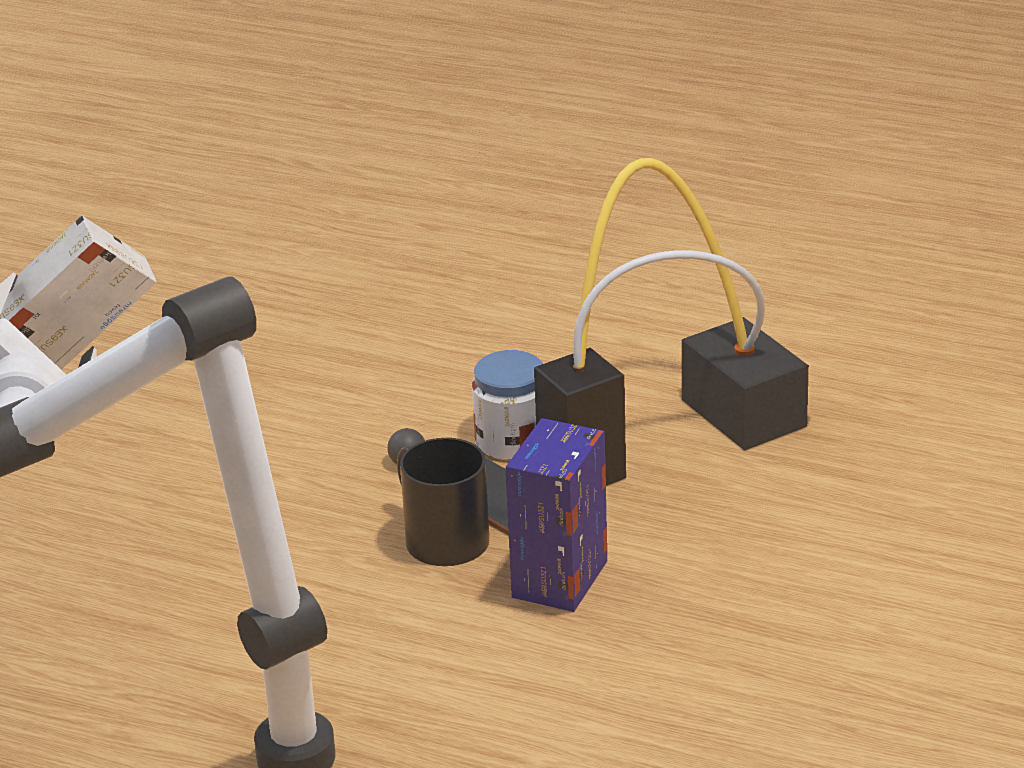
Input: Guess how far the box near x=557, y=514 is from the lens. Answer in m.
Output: ~2.60 meters.
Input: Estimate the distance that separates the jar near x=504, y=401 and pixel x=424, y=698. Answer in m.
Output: ~0.41 meters.
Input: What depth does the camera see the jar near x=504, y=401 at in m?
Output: ~2.84 meters.
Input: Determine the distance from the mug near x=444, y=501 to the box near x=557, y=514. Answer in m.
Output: ~0.14 meters.
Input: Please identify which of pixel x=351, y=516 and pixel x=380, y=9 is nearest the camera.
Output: Pixel x=351, y=516.
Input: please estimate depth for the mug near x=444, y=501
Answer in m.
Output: ~2.69 meters.
